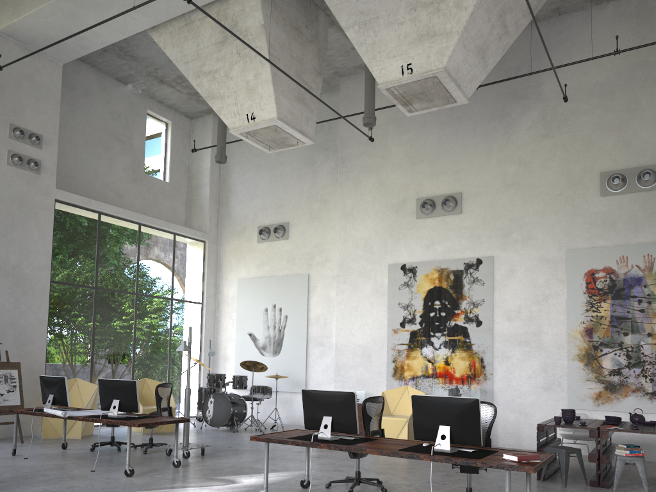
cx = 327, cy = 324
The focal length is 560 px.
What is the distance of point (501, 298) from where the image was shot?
1138 centimetres

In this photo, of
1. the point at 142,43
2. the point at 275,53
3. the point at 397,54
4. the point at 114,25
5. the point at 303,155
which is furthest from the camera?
the point at 303,155

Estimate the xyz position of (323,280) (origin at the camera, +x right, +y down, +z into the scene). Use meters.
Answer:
(-0.12, -1.09, 14.16)

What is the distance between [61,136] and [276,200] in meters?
5.31

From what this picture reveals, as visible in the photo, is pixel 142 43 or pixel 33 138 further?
pixel 142 43

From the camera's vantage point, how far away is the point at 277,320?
14775 millimetres

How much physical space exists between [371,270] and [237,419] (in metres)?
4.62

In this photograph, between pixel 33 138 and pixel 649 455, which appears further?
pixel 33 138

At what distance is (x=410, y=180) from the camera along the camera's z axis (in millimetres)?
12612

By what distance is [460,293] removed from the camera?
11.8 meters

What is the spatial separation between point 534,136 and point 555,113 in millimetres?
560

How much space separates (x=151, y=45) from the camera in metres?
12.5

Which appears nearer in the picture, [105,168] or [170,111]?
[105,168]

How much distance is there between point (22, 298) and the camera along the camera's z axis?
11184 millimetres

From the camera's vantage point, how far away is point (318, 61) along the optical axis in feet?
36.1

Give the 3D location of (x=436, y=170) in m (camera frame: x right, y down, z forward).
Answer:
(2.37, -3.37, 12.30)

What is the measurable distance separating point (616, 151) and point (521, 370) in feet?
14.6

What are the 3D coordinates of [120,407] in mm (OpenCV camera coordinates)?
(-3036, 1219, 8217)

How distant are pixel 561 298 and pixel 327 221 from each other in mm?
6044

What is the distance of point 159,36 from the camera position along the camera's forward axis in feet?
35.1

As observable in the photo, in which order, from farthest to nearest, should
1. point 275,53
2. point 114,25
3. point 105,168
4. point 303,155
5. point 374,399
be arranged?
1. point 303,155
2. point 105,168
3. point 114,25
4. point 275,53
5. point 374,399

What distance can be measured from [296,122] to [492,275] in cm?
493

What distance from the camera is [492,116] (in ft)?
38.5
